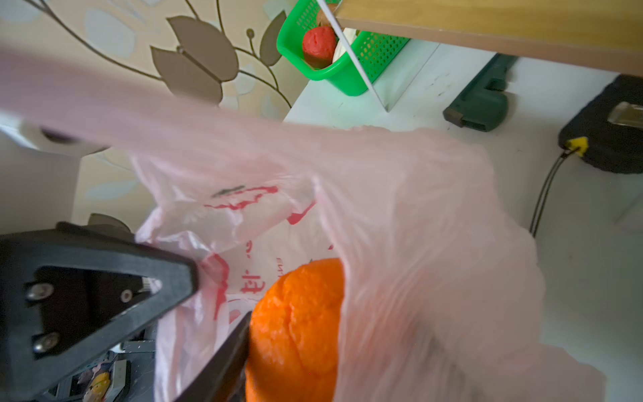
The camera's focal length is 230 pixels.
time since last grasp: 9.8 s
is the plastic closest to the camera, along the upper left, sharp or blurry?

blurry

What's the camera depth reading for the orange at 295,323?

Around 0.075 metres.

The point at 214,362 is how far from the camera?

The depth is 0.066 metres.

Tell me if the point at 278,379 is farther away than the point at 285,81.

Nope.

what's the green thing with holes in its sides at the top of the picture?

a plastic basket

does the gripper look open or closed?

open

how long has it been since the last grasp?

9.8 seconds

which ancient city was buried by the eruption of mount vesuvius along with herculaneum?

pompeii was buried by the eruption in 79 ad.

